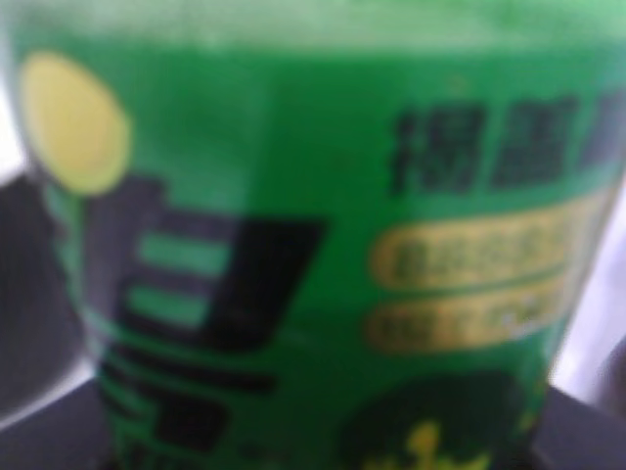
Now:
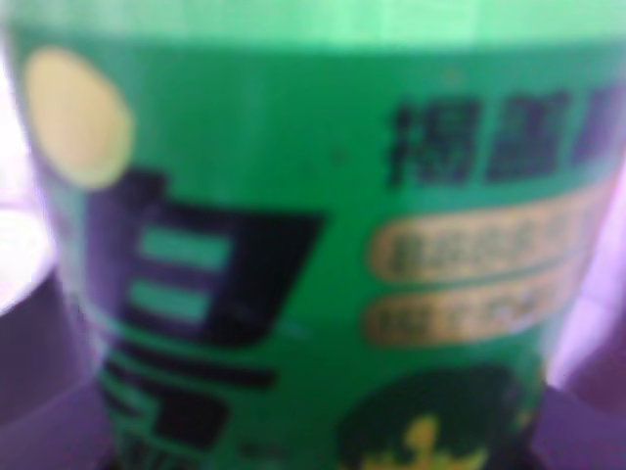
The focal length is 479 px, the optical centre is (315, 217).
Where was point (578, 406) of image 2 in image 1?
on the gripper
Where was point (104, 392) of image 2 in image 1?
on the gripper
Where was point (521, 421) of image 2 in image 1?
on the gripper
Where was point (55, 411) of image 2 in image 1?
on the gripper
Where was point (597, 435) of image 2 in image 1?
on the gripper
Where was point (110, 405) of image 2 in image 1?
on the gripper
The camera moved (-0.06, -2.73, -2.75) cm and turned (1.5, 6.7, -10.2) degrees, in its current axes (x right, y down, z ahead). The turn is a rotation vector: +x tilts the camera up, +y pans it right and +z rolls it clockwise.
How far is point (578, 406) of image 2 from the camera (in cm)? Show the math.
Match in image 1: it moves with the camera, so can't triangulate
Depth ≈ 6.8 cm
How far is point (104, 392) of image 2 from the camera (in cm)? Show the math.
Match in image 1: it moves with the camera, so can't triangulate
Depth ≈ 7.2 cm
